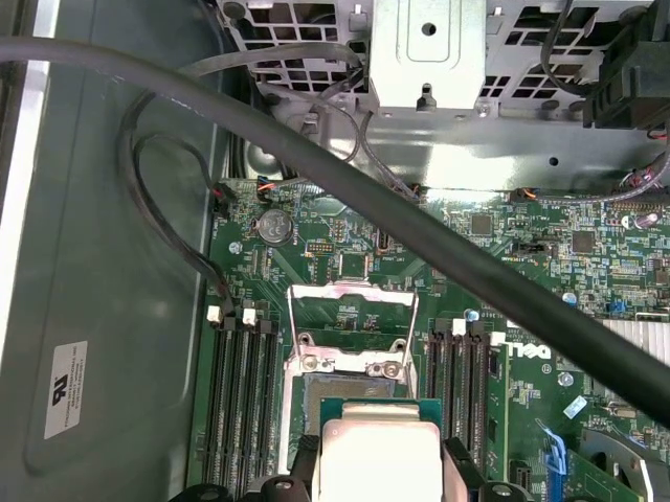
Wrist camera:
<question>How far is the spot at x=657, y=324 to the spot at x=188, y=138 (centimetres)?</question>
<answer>~27.6 centimetres</answer>
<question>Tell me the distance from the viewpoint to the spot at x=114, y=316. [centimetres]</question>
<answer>~16.5 centimetres</answer>
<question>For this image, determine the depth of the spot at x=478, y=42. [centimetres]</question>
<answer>~17.4 centimetres</answer>
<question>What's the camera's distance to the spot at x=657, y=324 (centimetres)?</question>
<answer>~22.6 centimetres</answer>
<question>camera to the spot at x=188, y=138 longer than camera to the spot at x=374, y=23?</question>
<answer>yes</answer>
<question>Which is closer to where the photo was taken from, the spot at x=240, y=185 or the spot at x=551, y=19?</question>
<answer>the spot at x=551, y=19</answer>
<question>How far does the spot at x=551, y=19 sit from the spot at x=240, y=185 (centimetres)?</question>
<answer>~18.1 centimetres</answer>
